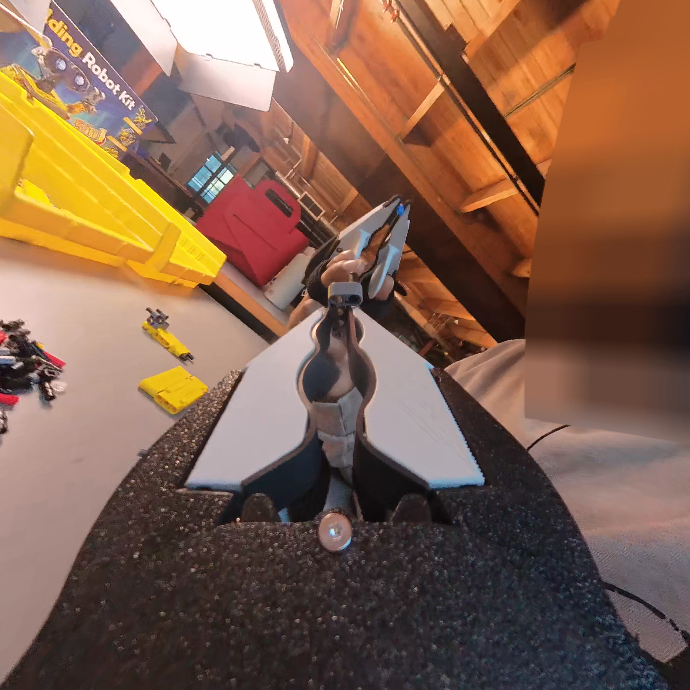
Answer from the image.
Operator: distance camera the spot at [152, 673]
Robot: about 38 millimeters
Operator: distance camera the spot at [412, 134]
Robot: about 3755 millimeters
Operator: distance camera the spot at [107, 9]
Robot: about 475 millimeters
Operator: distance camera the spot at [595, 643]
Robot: about 42 millimeters
